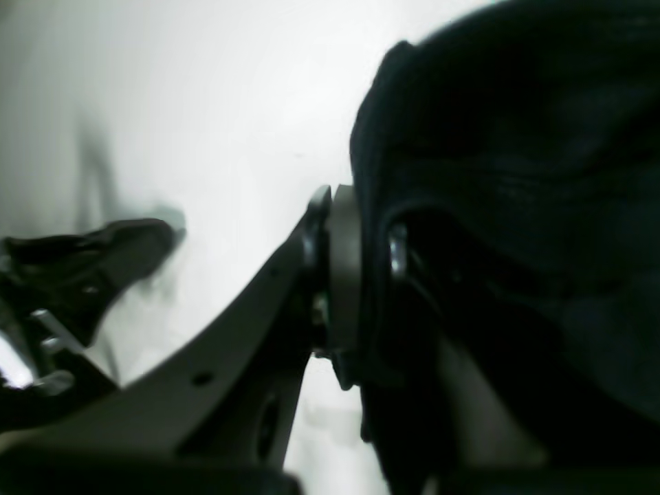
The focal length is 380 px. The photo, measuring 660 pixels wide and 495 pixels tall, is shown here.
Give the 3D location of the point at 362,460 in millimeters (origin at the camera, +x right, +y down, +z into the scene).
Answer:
(20, 126, 221)

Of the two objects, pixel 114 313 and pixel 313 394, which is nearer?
pixel 313 394

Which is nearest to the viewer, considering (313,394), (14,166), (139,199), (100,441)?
(100,441)

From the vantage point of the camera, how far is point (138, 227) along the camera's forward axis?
0.288 metres

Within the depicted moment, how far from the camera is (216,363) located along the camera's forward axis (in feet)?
0.204

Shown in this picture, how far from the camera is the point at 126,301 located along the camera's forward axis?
353 mm

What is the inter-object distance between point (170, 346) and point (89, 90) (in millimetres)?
278

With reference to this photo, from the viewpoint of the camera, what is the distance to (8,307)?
0.815 ft

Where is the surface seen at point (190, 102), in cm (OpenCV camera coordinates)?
(-11.2, -11.8, 31.6)

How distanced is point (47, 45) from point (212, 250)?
1.202 feet

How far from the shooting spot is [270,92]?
27.1 centimetres

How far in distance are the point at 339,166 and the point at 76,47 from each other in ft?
1.200

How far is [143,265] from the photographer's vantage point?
0.950ft

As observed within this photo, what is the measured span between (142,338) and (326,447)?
7.67 inches

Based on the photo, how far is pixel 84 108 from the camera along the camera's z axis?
0.405 meters

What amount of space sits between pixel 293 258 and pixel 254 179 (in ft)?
0.644

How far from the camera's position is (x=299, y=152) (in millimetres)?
255

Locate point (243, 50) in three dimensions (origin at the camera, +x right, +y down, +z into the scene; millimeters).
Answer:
(-64, -146, 286)

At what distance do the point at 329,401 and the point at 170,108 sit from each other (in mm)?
268

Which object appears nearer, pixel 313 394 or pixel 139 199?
pixel 313 394

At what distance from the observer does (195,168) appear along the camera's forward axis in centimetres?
30.9

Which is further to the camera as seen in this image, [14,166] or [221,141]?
[14,166]

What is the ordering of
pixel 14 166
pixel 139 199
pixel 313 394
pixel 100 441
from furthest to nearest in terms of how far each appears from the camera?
pixel 14 166
pixel 139 199
pixel 313 394
pixel 100 441
